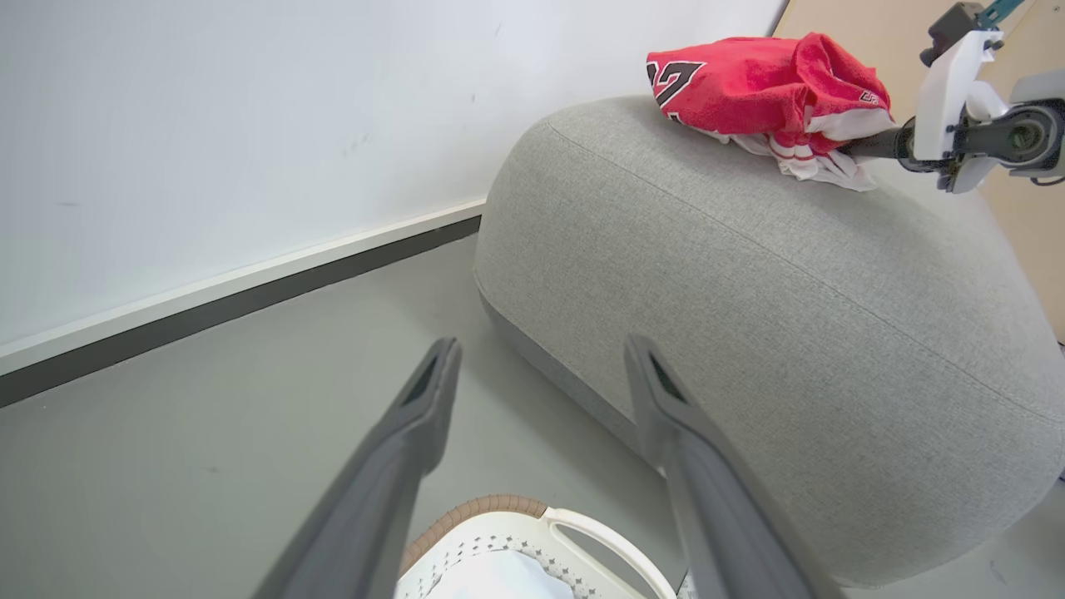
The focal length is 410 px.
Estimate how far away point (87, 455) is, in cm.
39.1
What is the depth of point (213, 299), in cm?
48.4
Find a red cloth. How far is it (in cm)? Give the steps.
Position in the image: (785, 90)
Edge pixels: (659, 105), (887, 92)
Span in pixels = sqrt((887 - 659)^2 + (105 - 92)^2) = 228 px
Actual span ≈ 18.4 cm
Distance = focal length * actual span / span in pixels = 410 * 18.4 / 228 = 33.1 cm
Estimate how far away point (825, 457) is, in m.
0.303
